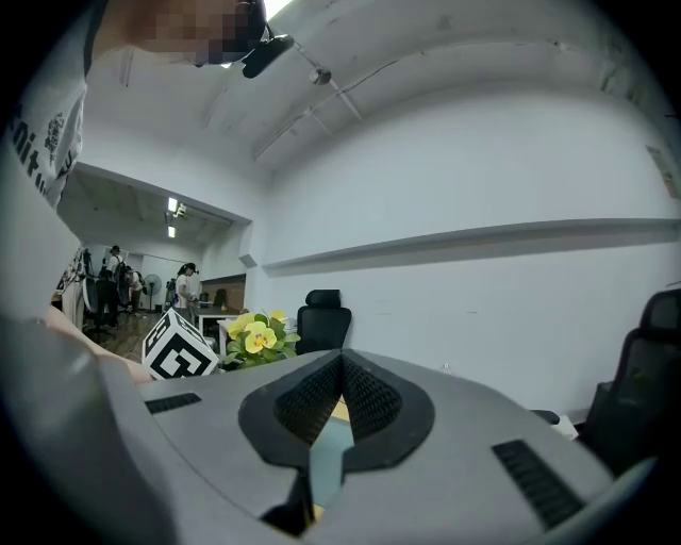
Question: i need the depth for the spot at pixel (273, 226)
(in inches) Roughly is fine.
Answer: About 82 in.

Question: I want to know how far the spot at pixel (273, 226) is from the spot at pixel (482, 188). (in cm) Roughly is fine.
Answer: About 227 cm.

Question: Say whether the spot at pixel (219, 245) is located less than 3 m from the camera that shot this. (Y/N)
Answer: N.

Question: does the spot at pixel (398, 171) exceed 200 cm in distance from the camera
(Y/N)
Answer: N.

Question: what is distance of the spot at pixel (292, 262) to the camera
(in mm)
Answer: About 1844 mm.

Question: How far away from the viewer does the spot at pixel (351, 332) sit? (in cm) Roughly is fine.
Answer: About 134 cm.

